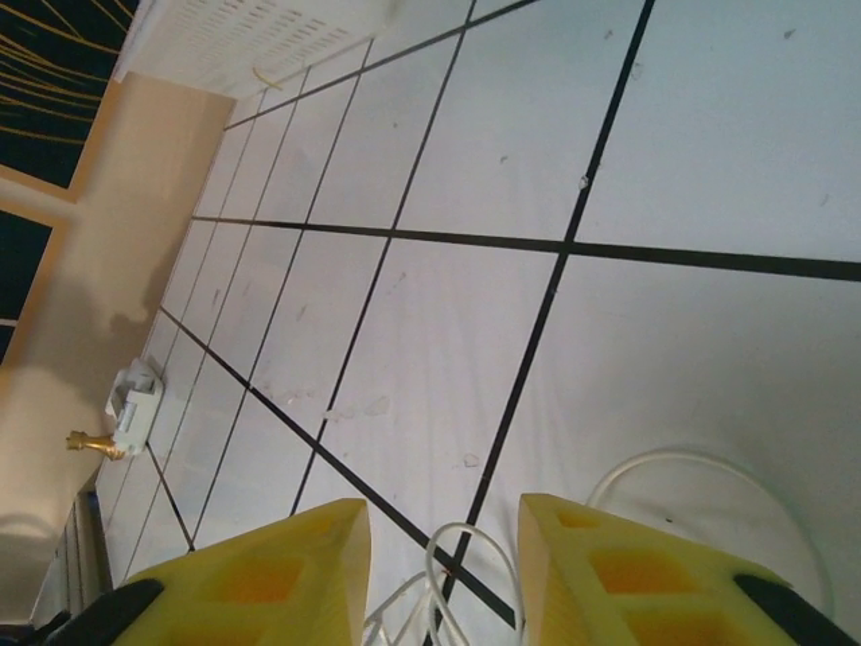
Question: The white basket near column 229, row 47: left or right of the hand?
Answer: Pretty sure it's left.

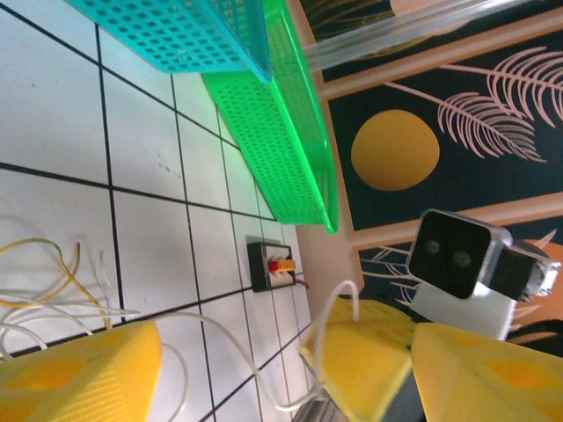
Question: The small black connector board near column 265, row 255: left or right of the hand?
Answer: Pretty sure it's left.

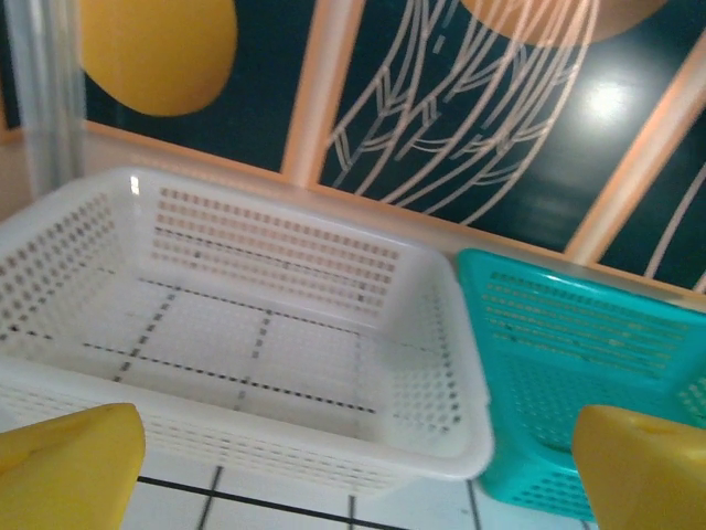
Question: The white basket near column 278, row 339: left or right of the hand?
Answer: Pretty sure it's left.

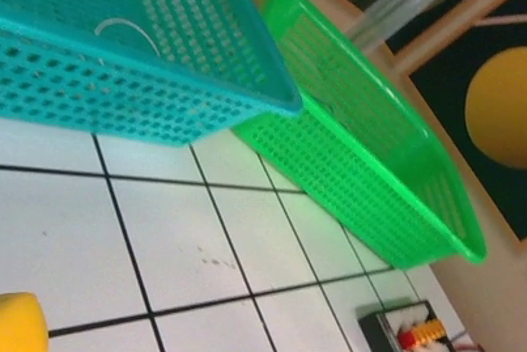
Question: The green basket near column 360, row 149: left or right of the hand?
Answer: Pretty sure it's right.

